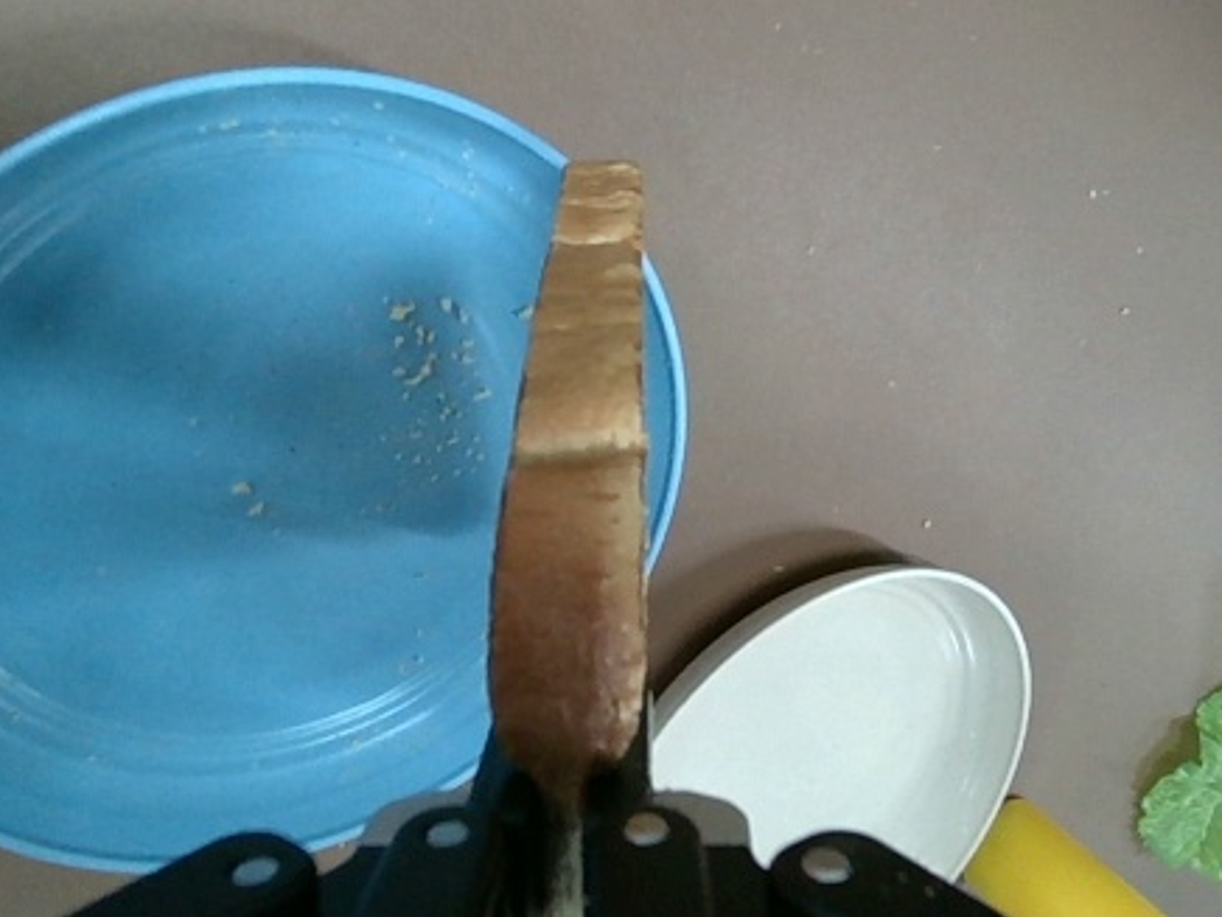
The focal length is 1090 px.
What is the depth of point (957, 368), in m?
0.386
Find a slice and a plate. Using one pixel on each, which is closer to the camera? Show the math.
Slice: at (570, 640), depth ≈ 12.2 cm
Plate: at (147, 436), depth ≈ 24.9 cm
Depths: 12.2 < 24.9
Answer: slice
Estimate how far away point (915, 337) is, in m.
0.370
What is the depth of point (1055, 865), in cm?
47.4
